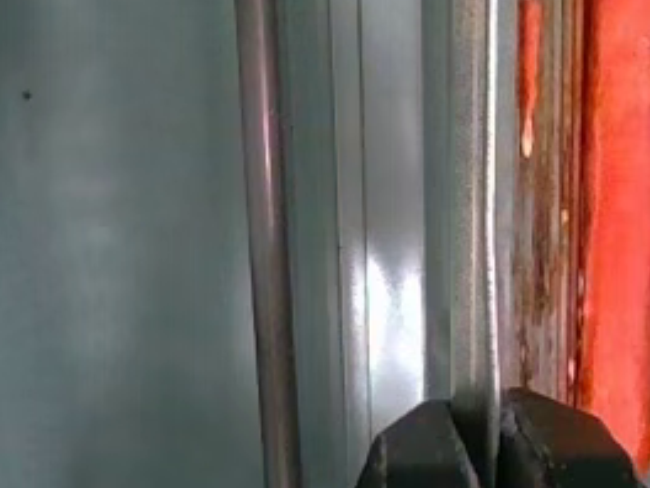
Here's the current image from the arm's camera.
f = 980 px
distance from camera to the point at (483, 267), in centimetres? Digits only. 8.3
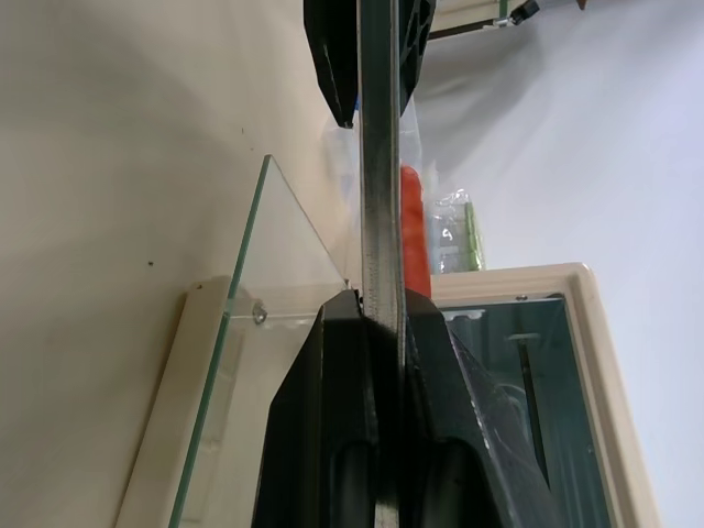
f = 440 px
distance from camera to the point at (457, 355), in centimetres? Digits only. 6.6
